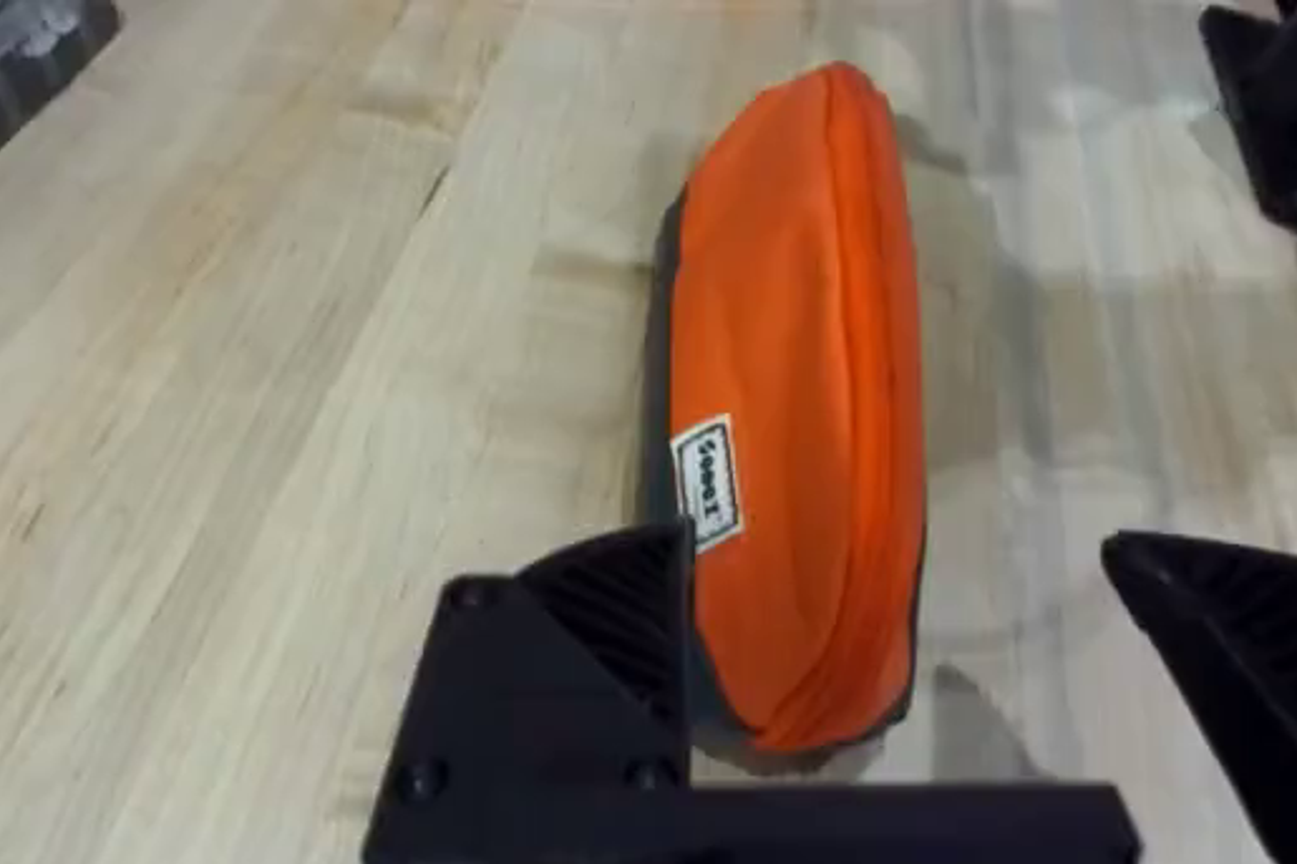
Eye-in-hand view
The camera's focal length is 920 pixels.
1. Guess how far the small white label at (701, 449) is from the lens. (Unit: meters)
0.252 meters
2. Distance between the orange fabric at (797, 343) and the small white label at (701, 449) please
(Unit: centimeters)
4.2 centimeters
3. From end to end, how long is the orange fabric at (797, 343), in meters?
0.185 meters
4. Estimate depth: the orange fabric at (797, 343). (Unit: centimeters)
23.1 centimeters
